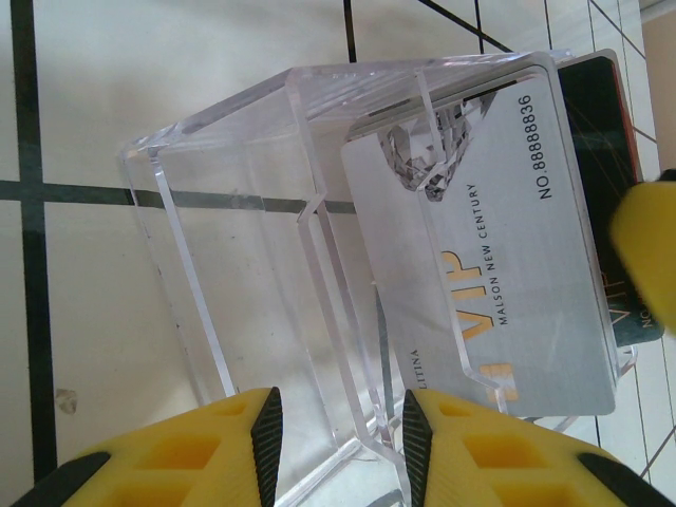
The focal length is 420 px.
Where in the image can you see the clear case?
(243, 264)

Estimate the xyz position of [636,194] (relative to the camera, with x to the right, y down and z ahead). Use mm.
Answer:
(76, -15, 104)

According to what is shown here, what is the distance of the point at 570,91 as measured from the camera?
0.383 ft

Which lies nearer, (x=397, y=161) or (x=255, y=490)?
(x=255, y=490)

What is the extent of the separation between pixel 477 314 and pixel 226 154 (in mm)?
82

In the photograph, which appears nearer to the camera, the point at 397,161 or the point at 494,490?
the point at 494,490

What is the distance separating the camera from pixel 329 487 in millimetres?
129

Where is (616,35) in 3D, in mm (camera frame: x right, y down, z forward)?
(280, -220, 413)

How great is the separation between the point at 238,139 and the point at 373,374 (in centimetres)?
8.8

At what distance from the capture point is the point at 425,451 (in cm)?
7.3

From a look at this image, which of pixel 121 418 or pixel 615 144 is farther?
pixel 615 144

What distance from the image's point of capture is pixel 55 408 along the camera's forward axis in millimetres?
86

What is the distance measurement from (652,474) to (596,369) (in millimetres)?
348

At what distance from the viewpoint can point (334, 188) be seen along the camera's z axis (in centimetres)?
14.0

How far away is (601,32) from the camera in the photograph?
37.7 cm

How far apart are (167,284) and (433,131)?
0.252 feet

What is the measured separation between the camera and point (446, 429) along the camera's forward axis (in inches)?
2.76

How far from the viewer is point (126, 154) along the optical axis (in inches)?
3.93
